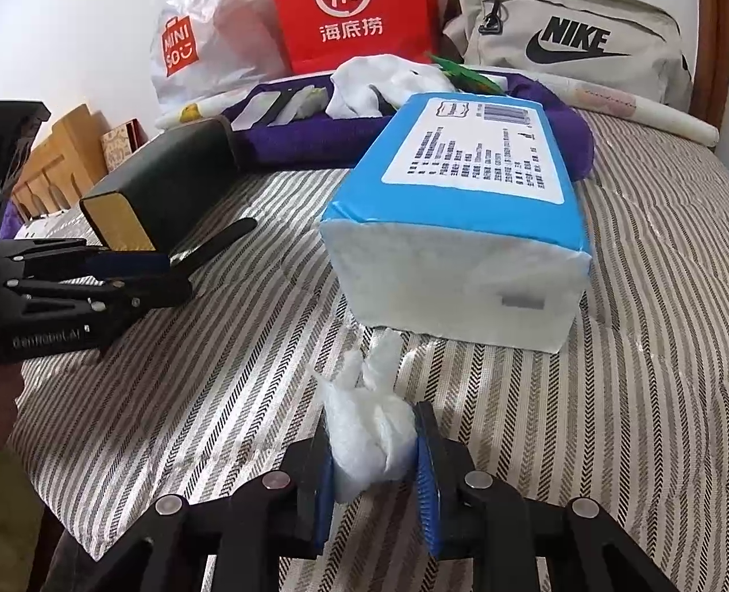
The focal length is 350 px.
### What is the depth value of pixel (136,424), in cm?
13.8

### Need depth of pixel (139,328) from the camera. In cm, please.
18.1

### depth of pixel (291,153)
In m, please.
0.263

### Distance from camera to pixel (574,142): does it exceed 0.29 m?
no

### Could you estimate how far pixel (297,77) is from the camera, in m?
0.424

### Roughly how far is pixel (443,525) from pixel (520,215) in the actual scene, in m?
0.088

